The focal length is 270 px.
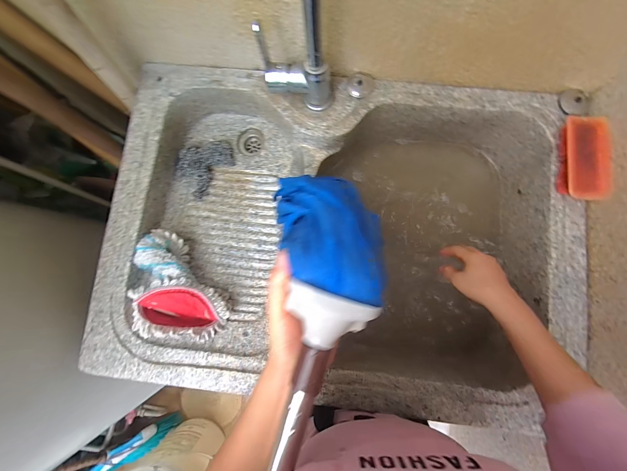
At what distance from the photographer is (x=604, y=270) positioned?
392 millimetres

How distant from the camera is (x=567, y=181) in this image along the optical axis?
0.408 metres

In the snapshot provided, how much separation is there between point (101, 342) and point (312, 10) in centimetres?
55.9

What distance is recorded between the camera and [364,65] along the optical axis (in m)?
0.439

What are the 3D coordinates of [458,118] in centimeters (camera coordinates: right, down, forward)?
(26.2, -21.0, 48.6)

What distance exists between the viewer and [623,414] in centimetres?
24.9

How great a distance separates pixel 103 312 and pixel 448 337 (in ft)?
2.037

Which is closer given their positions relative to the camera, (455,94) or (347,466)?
(347,466)

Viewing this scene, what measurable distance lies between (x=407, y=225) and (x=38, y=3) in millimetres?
641

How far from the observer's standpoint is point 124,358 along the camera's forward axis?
43.0 centimetres

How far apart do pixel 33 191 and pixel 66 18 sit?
24.42 inches

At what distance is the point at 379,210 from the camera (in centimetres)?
57.9

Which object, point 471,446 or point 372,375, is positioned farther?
point 471,446

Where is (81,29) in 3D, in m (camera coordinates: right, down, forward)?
(-0.308, -0.274, 0.358)

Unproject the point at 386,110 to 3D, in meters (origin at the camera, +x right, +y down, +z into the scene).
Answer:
(0.132, -0.227, 0.490)

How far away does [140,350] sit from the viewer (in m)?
0.432

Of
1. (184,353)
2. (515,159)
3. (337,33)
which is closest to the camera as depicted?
(337,33)

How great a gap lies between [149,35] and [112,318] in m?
0.463

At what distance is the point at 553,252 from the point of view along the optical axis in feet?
1.383

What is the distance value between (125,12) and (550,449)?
2.577ft

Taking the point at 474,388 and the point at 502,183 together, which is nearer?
the point at 474,388

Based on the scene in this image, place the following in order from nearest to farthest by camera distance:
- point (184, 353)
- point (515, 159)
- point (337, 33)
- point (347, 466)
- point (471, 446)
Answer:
point (347, 466) < point (337, 33) < point (184, 353) < point (515, 159) < point (471, 446)

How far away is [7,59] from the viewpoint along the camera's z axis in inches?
16.88
